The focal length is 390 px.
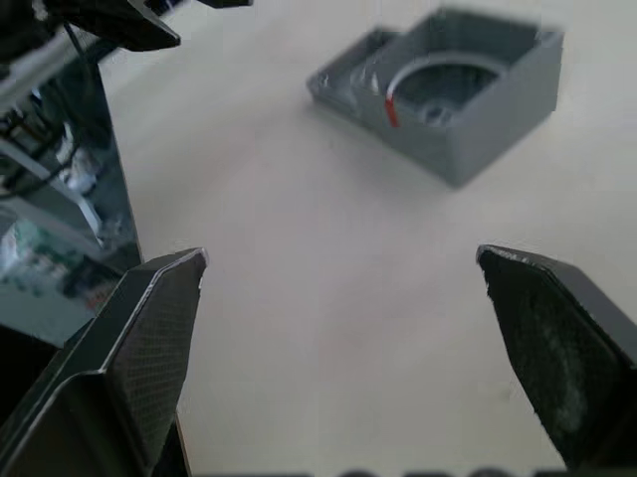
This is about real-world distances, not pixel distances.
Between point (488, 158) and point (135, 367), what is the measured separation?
0.648 feet

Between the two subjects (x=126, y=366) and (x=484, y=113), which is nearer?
(x=126, y=366)

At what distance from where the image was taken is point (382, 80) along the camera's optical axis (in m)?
0.260

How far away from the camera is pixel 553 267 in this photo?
0.076m

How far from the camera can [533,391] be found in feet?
0.258

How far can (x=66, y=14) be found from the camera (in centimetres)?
22.2

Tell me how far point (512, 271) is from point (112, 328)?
0.081 meters

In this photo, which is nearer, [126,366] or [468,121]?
[126,366]

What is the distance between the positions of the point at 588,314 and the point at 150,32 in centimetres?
24.6

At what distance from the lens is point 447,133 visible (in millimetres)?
187

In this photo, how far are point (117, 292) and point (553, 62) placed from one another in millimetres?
225

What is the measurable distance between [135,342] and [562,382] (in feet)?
0.243

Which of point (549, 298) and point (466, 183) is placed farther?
point (466, 183)

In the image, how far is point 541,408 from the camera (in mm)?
76

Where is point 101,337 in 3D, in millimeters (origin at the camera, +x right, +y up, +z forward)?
(-35, -16, 63)

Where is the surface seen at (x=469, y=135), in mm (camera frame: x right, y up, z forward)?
(75, 50, 193)

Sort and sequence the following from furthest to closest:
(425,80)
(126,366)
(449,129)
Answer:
(425,80) → (449,129) → (126,366)

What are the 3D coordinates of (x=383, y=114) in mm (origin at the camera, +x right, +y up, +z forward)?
(39, 73, 233)

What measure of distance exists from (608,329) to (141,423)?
7.6cm

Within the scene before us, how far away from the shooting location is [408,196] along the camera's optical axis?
0.707ft

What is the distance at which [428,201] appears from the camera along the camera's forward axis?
209 mm

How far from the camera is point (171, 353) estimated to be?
2.95 inches

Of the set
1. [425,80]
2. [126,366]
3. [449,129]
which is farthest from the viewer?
[425,80]
